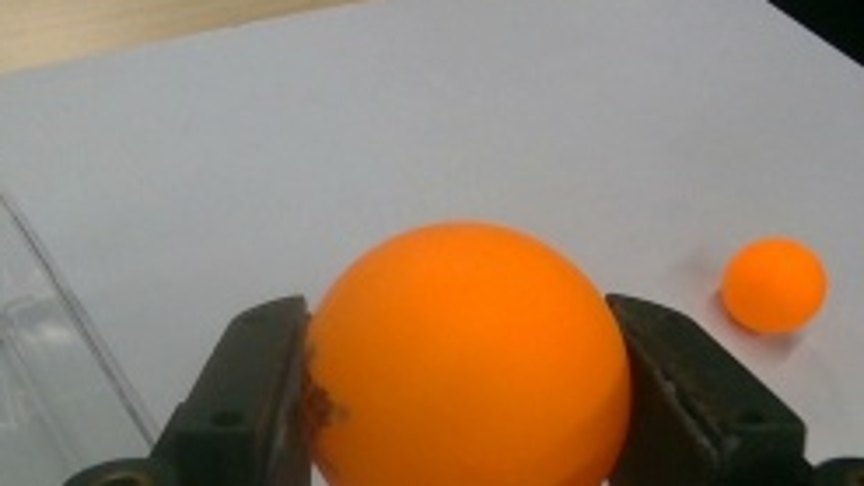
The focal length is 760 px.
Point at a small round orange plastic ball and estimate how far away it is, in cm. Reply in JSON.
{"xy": [774, 284], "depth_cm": 30.5}
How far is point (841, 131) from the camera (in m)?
0.46
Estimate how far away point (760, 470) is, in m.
0.06
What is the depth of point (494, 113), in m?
0.39
